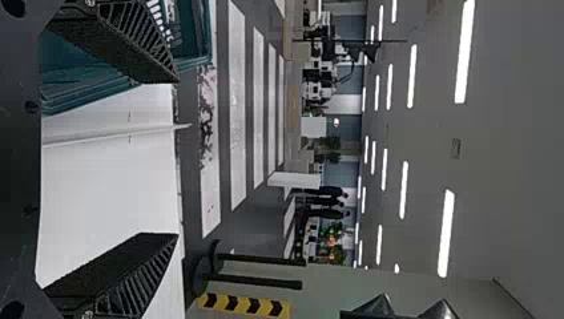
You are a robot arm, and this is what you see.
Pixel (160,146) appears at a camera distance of 0.58 m.
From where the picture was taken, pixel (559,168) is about 2.06 m away.
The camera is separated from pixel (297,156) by 7.64 m.
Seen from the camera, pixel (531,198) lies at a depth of 2.32 m.
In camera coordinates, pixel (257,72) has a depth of 4.11 m.
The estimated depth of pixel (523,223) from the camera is 2.40 m.
